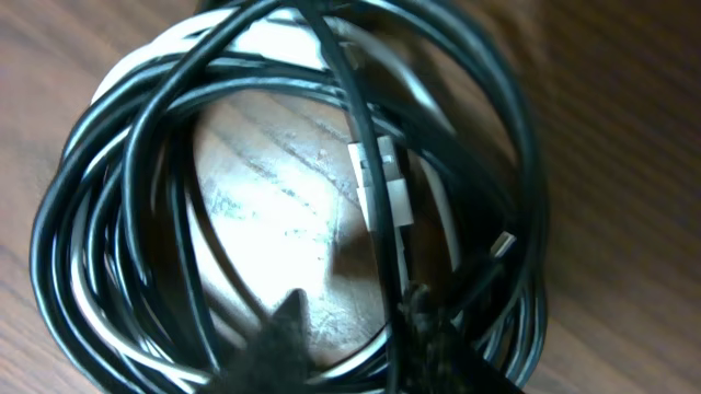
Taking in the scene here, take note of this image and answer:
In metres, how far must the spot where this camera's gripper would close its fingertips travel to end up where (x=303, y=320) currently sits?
0.027

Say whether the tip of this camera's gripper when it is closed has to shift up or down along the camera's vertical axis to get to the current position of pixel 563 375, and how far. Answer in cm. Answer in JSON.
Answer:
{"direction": "down", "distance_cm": 2.1}

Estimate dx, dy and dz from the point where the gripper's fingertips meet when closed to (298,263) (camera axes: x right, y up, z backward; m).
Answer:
(-0.015, 0.013, -0.018)

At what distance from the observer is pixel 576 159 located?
0.096 metres

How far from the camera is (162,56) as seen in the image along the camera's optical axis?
0.095m

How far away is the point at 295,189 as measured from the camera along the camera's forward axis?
10.8 centimetres

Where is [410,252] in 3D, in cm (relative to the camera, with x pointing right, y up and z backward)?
(1.8, -1.6, -10.2)

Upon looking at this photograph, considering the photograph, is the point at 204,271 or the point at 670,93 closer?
the point at 670,93

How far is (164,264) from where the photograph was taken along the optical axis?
115mm

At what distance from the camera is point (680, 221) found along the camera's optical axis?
0.095m

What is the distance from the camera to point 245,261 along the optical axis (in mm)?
115

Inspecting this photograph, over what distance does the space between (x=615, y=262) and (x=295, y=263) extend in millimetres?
93

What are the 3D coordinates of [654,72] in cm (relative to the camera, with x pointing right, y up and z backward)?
(7.8, 3.1, -8.9)

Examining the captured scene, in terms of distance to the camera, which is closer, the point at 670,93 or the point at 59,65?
the point at 670,93

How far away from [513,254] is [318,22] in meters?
0.076

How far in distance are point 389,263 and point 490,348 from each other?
37mm

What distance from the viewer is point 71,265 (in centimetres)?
10.5

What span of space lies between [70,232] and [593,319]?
0.157 meters

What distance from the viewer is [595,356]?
106mm

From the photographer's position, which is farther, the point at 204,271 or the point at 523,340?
the point at 204,271

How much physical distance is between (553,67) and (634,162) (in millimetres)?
34

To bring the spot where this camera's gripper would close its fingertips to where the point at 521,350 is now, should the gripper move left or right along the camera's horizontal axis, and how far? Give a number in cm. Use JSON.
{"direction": "right", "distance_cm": 4.8}

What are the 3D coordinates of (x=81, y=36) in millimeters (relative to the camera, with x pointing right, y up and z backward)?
(-81, 49, -108)

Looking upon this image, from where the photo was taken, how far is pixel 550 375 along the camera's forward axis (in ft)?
0.358

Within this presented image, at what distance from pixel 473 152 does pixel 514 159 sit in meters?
0.011
